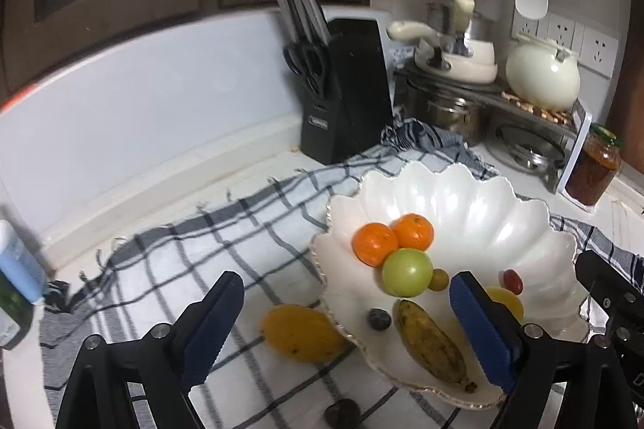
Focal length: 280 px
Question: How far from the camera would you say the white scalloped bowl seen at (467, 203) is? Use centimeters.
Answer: 33.4 cm

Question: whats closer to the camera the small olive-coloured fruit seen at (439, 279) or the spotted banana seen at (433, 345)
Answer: The spotted banana

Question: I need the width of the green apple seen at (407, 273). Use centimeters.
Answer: 4.9 cm

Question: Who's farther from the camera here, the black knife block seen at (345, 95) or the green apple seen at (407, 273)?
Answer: The black knife block

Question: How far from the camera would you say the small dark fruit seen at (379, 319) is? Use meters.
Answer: 0.227 m

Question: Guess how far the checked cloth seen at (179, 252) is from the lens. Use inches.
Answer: 11.5 in

